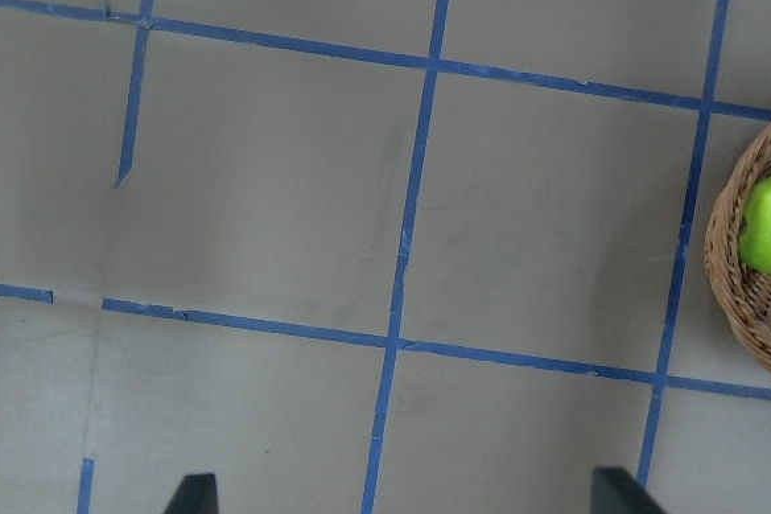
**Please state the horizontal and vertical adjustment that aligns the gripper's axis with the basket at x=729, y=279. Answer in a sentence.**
Pointing the fingers straight at the basket calls for a shift of 26.7 cm to the right and 1.2 cm up.

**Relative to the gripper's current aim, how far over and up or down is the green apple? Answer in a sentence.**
Relative to where the gripper currently aims, the green apple lies 28.6 cm to the right and 4.3 cm up.

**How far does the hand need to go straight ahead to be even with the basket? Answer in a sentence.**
The basket lies ahead of the gripper tips, along the gripper axis, by 30.2 cm.

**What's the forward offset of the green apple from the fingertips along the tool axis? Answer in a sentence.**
The gripper's remaining advance to be level with the green apple is 31.1 cm.

